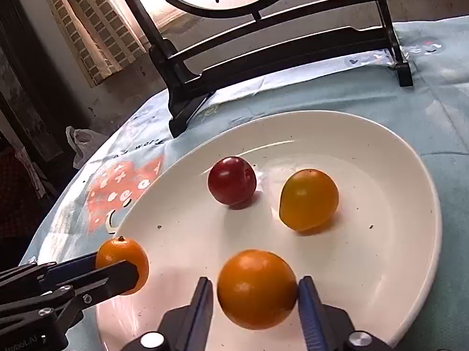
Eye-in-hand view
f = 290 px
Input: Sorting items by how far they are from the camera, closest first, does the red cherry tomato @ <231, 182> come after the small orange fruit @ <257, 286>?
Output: Yes
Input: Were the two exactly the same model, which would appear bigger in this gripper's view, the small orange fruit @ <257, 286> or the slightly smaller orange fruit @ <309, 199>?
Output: The small orange fruit
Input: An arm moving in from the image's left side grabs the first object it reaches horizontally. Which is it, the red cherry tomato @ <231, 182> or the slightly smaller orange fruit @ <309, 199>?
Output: The red cherry tomato
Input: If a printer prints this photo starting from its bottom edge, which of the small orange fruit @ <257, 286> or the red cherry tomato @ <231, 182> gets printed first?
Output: The small orange fruit
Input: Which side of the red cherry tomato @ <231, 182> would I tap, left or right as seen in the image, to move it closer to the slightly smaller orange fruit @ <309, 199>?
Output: Left
